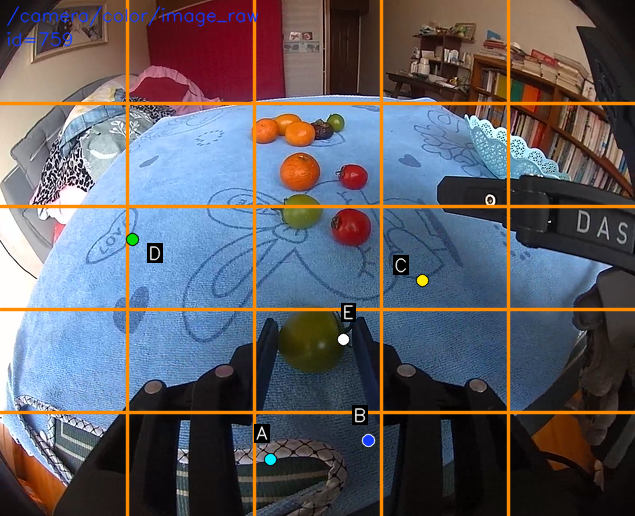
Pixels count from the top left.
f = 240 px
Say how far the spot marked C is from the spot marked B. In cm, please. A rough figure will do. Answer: The distance is about 12 cm.
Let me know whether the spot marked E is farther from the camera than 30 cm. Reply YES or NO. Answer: NO
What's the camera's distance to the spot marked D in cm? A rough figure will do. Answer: It's 18 cm away.
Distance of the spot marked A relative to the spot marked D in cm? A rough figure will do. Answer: About 22 cm, straight-line.
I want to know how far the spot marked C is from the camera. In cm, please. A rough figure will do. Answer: Close to 17 cm.
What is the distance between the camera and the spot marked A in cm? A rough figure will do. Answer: Its depth is about 8 cm.
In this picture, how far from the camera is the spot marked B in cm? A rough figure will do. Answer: Maybe 10 cm.
